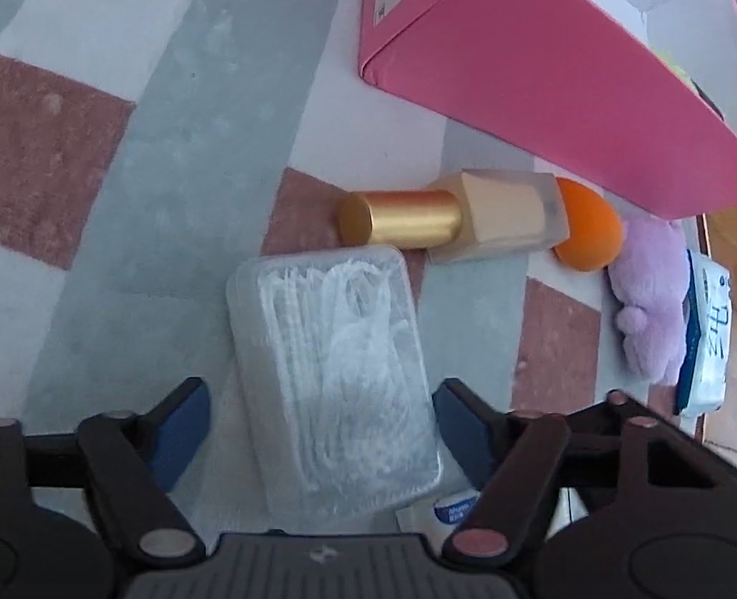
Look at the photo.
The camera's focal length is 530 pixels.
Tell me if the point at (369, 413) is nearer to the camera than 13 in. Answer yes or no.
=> yes
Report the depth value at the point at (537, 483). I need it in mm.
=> That's 79 mm.
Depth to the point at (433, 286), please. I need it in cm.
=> 23.4 cm.
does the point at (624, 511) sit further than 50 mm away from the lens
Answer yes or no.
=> yes
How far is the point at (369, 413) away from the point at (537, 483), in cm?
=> Somewhere around 9.3 cm.
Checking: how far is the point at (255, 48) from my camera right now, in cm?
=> 20.7 cm, roughly.
